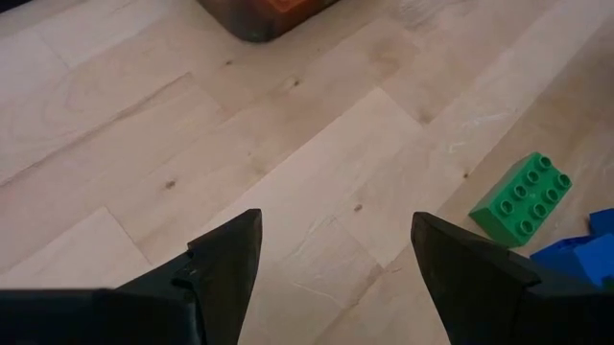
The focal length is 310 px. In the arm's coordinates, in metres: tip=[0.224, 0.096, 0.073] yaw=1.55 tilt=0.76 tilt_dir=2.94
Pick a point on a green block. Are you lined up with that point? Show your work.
Green block: pixel (520, 199)
Spot straight below the gripper: (303, 262)
Error right in the image ≈ 0.138 m
Error up in the image ≈ 0.039 m
Image right, in the arm's axes = (cos(yaw), sin(yaw)) = (cos(1.55), sin(1.55)) = (0.021, 1.000)
Image up, in the arm's axes = (-sin(yaw), cos(yaw)) = (-1.000, 0.021)
Move = error right * image right + error up * image up = 0.138 * (0.021, 1.000) + 0.039 * (-1.000, 0.021) = (-0.036, 0.139) m
Goal = tip + move = (0.224, 0.096) + (-0.036, 0.139) = (0.188, 0.235) m
Length of the move = sqrt((-0.036)^2 + 0.139^2) = 0.144 m
Lined up (within 0.02 m)? 0.144 >= 0.02, so no
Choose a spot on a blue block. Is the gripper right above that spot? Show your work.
Blue block: pixel (576, 261)
Spot straight below the gripper: (303, 262)
Error right in the image ≈ 0.161 m
Error up in the image ≈ -0.001 m
Image right, in the arm's axes = (cos(yaw), sin(yaw)) = (cos(1.55), sin(1.55)) = (0.021, 1.000)
Image up, in the arm's axes = (-sin(yaw), cos(yaw)) = (-1.000, 0.021)
Move = error right * image right + error up * image up = 0.161 * (0.021, 1.000) + (-0.001) * (-1.000, 0.021) = (0.004, 0.161) m
Goal = tip + move = (0.224, 0.096) + (0.004, 0.161) = (0.228, 0.257) m
Length of the move = sqrt(0.004^2 + 0.161^2) = 0.161 m
Lined up (within 0.02 m)? 0.161 >= 0.02, so no
